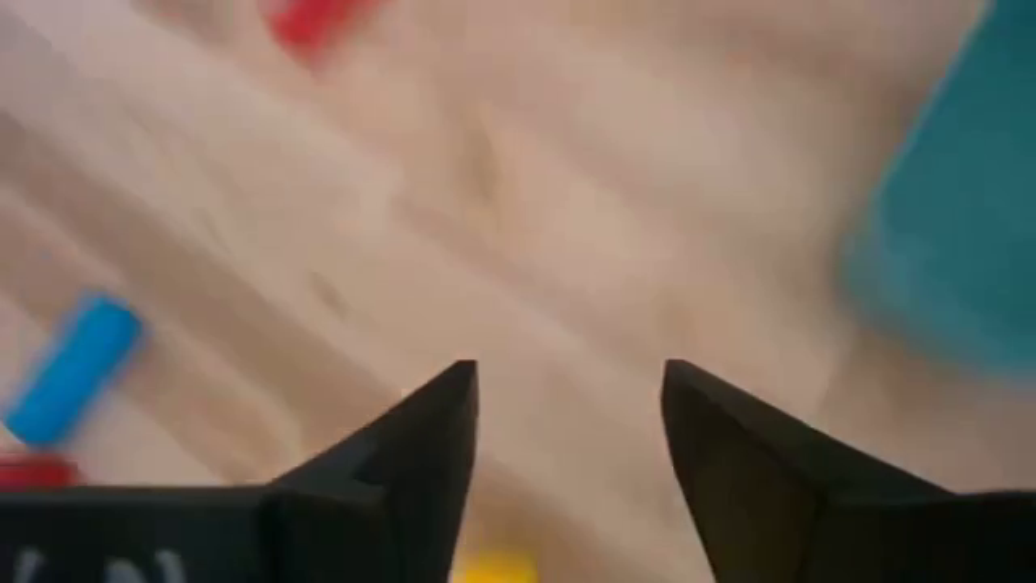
Measure longest side of the small solid blue block located at x=102, y=331. Roughly is fine. Tell me briefly.

Maybe 8 cm.

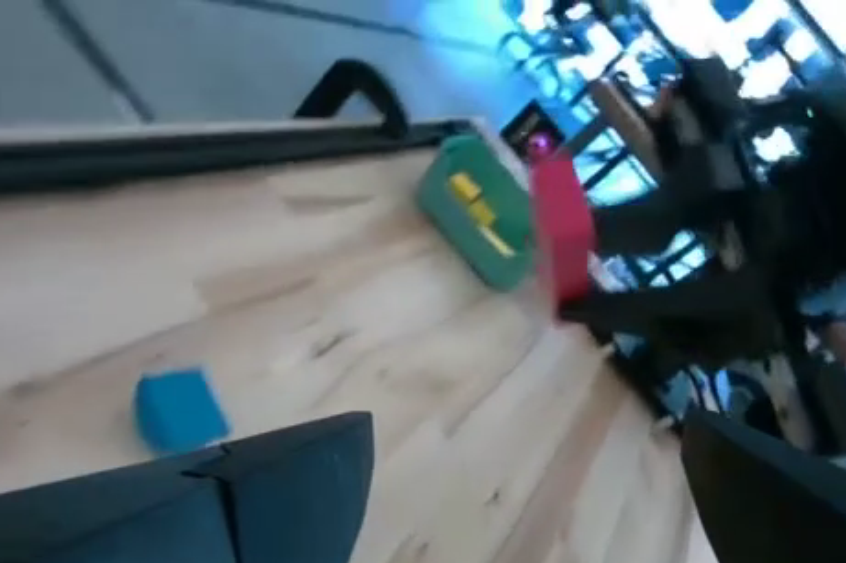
Measure longest side of the red block located at x=566, y=230. Roughly is fine. Tell me briefly.

Maybe 5 cm.

